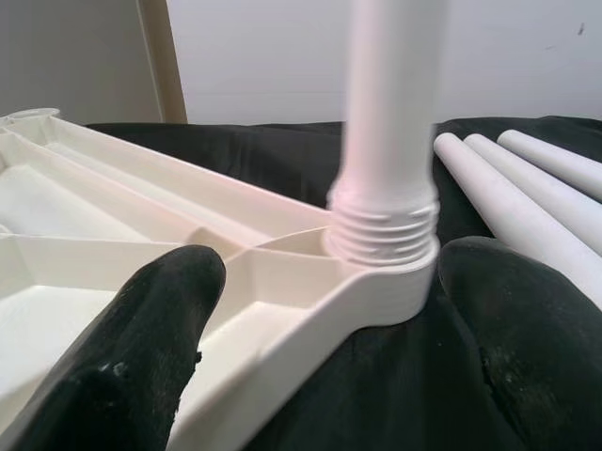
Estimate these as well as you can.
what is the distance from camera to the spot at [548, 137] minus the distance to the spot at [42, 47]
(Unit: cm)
Around -38.0 cm.
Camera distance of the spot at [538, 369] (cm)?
Around 6.4 cm.
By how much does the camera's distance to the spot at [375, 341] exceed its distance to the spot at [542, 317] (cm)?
Around 12.0 cm.
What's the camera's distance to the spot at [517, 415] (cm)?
Around 6.7 cm.
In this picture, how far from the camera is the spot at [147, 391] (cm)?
Around 6.1 cm.
